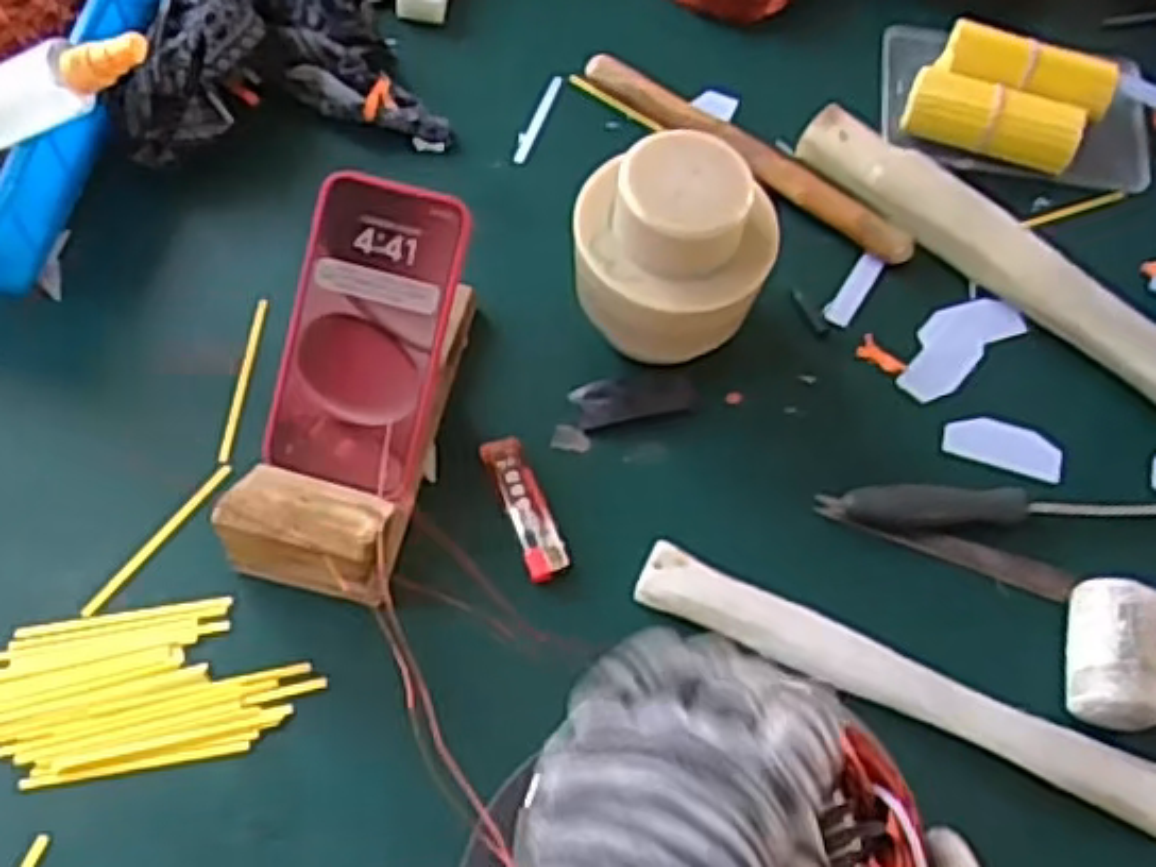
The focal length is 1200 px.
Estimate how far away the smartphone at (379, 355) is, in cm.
64.0
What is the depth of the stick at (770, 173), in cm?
78.5
